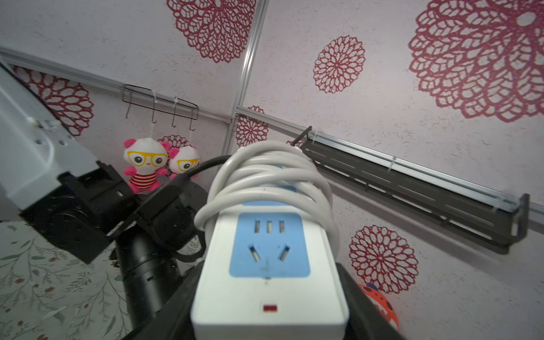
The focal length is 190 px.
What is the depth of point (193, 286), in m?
0.079
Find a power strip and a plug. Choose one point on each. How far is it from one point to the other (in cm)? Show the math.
Power strip: pixel (271, 293), depth ≈ 6.8 cm
Plug: pixel (269, 249), depth ≈ 8.2 cm
Gap in the image plane ≈ 0.9 cm
Depth gap = 8.2 − 6.8 = 1.4 cm
Straight-line distance = √(gap in the image plane² + depth gap²) = √(0.9² + 1.4²) = 1.7 cm
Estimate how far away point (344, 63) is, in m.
0.613
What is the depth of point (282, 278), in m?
0.072
